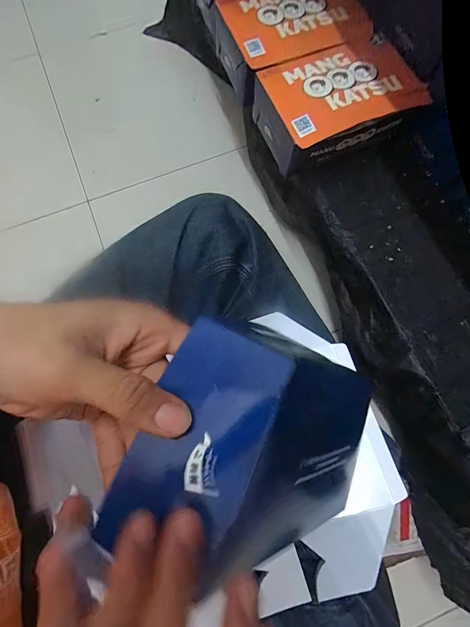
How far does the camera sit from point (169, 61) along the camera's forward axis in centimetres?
69.7

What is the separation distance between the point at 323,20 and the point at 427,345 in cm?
41.6

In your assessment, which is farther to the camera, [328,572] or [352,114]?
[352,114]

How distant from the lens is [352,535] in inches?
11.89

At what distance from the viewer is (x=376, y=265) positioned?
37.7 cm

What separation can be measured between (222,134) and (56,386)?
841mm

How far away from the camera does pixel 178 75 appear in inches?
28.18

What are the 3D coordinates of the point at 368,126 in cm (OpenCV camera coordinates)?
(15.0, -21.1, 35.1)

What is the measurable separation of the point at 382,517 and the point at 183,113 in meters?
0.92

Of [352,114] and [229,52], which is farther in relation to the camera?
[229,52]

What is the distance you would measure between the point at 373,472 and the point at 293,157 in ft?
1.18

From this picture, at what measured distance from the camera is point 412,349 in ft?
1.15

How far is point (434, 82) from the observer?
14.13 inches

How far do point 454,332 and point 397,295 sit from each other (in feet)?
0.24

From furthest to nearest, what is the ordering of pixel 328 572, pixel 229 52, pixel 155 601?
pixel 229 52, pixel 328 572, pixel 155 601

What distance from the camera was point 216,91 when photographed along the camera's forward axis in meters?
0.72

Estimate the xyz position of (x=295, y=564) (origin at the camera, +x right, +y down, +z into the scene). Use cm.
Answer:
(5.9, 24.6, 30.6)

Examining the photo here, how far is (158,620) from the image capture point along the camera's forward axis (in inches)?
4.14

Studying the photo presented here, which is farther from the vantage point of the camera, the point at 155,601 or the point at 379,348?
the point at 379,348

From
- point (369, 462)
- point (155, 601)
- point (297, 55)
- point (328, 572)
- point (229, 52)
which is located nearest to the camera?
point (155, 601)

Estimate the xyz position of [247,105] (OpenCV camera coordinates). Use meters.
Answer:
(0.017, -0.286, 0.429)

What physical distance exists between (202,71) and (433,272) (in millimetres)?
652

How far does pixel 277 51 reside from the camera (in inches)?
14.72
